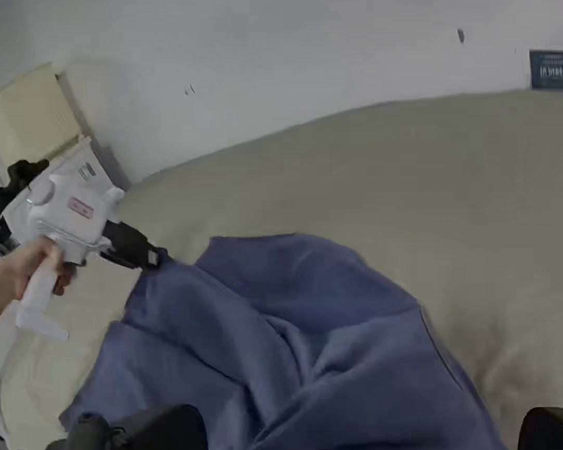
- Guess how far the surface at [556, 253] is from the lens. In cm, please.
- It's 20.4 centimetres away.
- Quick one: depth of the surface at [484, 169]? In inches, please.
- I'd say 14.4 inches.
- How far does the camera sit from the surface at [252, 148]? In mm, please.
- Depth: 942 millimetres.
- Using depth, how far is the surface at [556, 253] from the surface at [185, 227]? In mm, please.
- They're about 633 millimetres apart.
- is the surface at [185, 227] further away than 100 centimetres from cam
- no
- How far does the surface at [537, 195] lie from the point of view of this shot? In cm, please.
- Somewhere near 27.5 centimetres.
